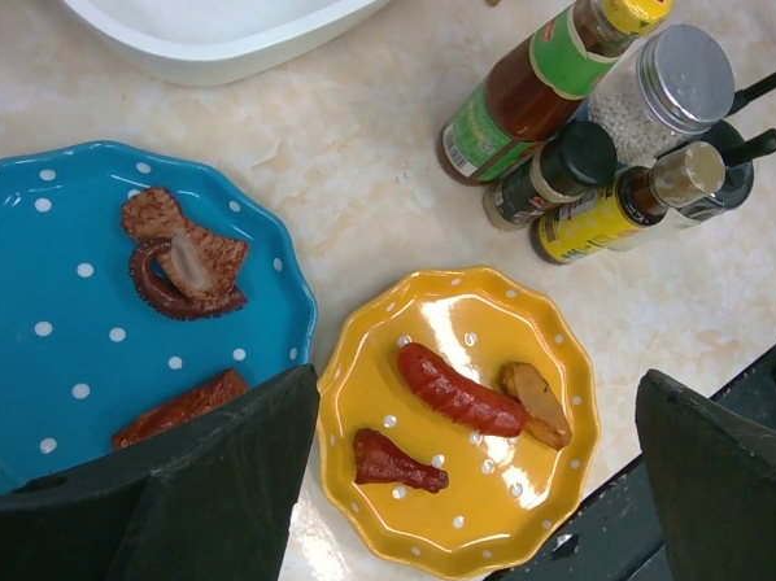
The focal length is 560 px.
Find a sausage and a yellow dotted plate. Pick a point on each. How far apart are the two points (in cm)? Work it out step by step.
Sausage: pixel (475, 407), depth ≈ 34.5 cm
Yellow dotted plate: pixel (467, 531), depth ≈ 36.2 cm
Offset across the image ≈ 8.3 cm
Depth offset = 36.2 − 34.5 = 1.7 cm
Distance = √(offset across the image² + depth offset²) = √(8.3² + 1.7²) = 8.5 cm
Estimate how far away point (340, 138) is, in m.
0.373
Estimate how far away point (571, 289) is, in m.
0.429
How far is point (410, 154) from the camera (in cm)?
39.2
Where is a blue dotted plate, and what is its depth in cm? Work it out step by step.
Location: (47, 355)
Edges: (26, 156), (129, 422)
Apparent size = √((129 − 26)² + (422 − 156)²) = 285 px
Physical size ≈ 14.5 cm
Depth = focal length × physical size / apparent size = 560 × 14.5 / 285 = 28.5 cm
